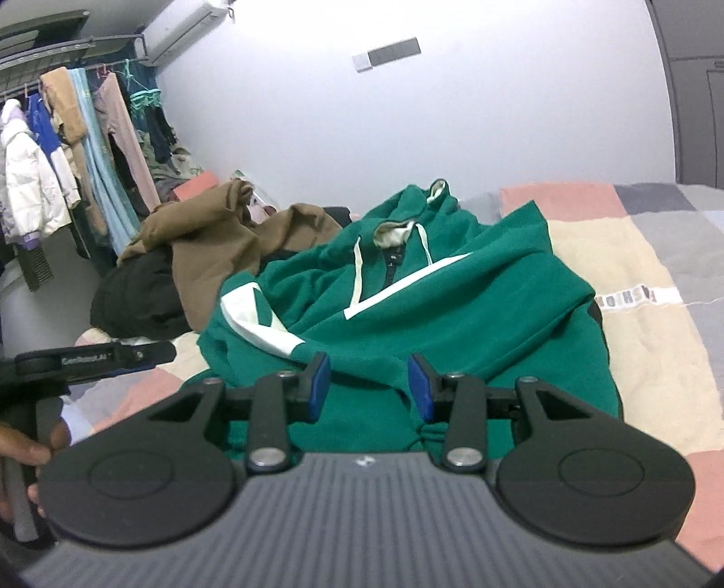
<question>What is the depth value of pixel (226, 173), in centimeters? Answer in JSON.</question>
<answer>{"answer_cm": 203.0}</answer>
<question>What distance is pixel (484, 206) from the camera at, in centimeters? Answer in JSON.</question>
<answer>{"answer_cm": 66.4}</answer>
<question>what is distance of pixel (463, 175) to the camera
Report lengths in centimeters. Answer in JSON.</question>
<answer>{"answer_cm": 160.3}</answer>
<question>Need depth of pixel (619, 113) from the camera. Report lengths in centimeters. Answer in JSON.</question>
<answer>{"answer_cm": 111.3}</answer>
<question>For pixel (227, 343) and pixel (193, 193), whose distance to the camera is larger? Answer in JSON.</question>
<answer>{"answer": "pixel (193, 193)"}</answer>
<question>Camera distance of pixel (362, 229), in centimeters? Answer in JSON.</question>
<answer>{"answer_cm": 56.7}</answer>
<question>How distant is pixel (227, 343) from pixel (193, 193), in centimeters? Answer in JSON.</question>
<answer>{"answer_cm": 182.3}</answer>
